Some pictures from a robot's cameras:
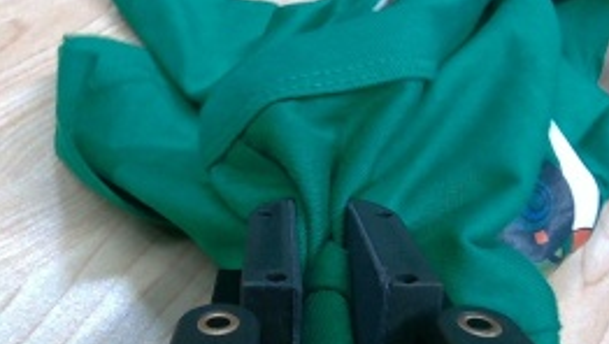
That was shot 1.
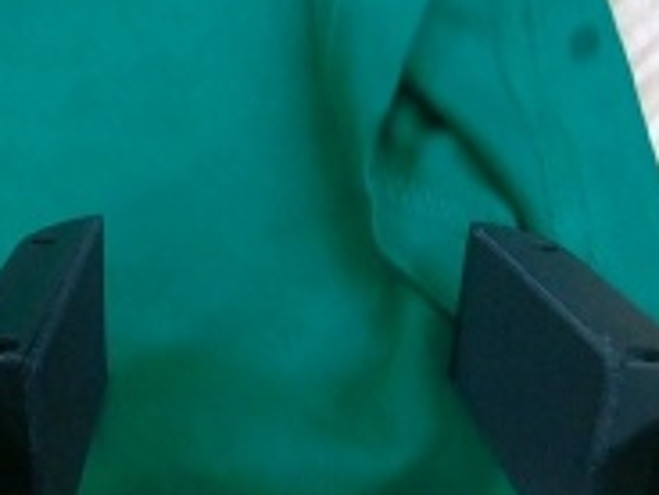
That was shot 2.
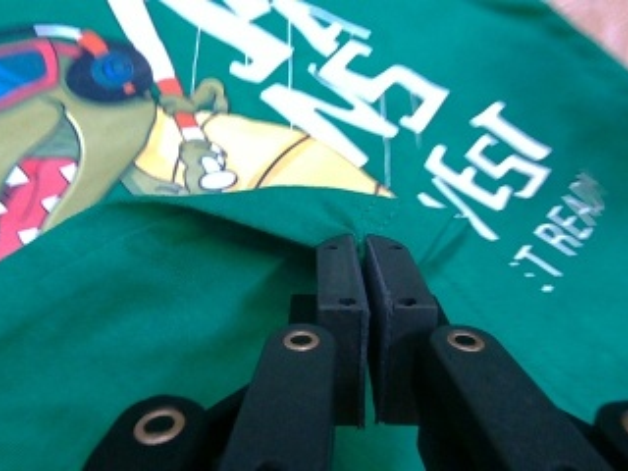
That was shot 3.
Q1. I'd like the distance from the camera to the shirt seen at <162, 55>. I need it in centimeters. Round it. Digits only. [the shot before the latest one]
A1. 14

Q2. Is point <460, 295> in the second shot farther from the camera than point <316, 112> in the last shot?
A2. Nope

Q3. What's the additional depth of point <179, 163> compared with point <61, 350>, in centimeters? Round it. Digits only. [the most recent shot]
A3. 5

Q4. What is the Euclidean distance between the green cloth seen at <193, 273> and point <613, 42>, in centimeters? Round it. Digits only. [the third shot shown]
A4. 24

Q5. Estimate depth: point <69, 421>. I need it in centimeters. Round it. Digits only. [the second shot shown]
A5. 8

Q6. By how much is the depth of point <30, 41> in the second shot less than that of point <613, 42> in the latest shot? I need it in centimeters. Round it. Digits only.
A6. 8

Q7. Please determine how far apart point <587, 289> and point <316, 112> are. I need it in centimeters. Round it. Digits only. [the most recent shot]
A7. 11

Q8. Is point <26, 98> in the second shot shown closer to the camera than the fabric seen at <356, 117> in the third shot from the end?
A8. Nope

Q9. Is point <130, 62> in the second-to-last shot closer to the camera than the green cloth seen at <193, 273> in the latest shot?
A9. Nope

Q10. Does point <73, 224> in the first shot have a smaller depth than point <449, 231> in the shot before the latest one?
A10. Nope

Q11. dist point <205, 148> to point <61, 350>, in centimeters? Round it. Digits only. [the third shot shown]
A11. 7

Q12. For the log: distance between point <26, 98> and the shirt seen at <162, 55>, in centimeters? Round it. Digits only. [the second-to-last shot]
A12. 3

